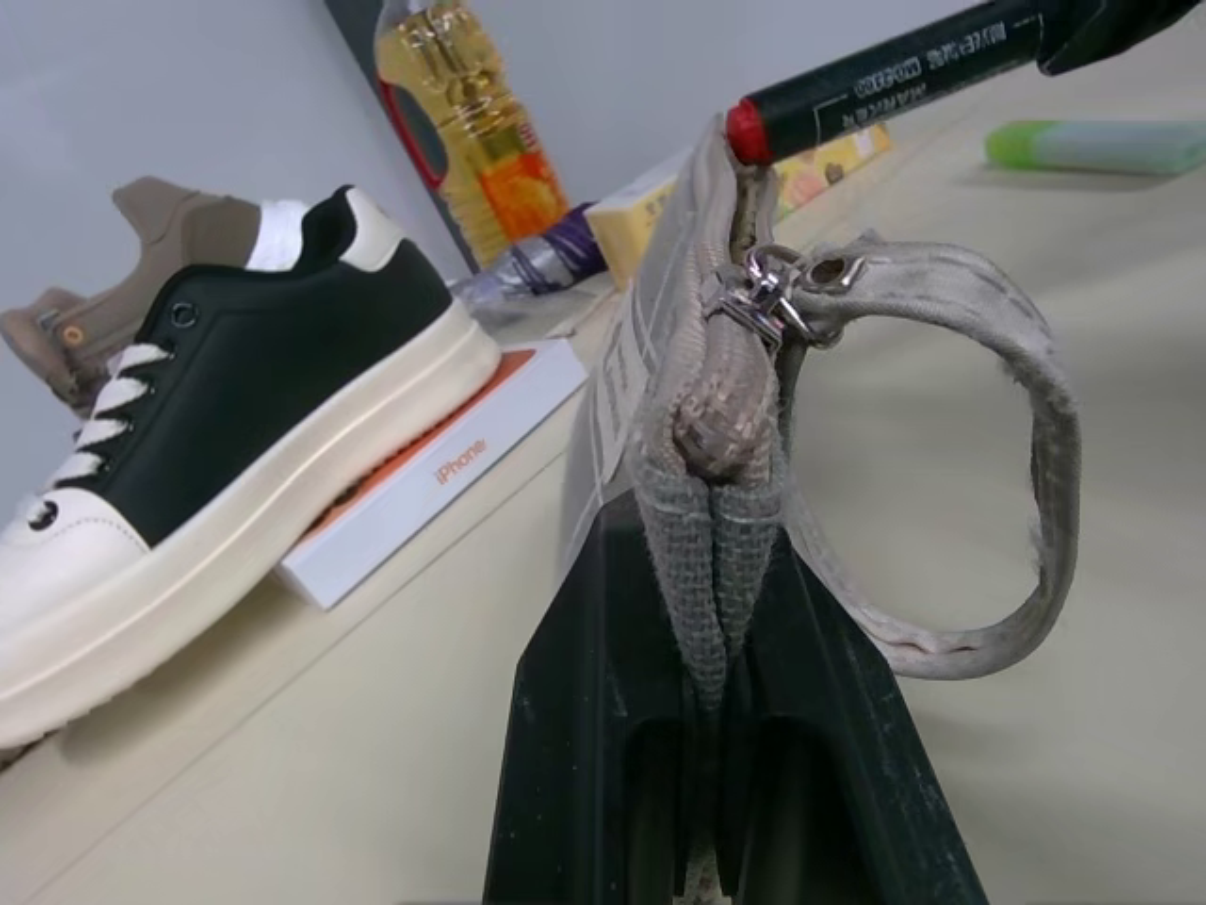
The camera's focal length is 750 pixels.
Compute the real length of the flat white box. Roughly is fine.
18 centimeters
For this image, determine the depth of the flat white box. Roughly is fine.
33 centimeters
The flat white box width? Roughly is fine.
3 centimeters
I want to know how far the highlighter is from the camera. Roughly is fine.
33 centimeters
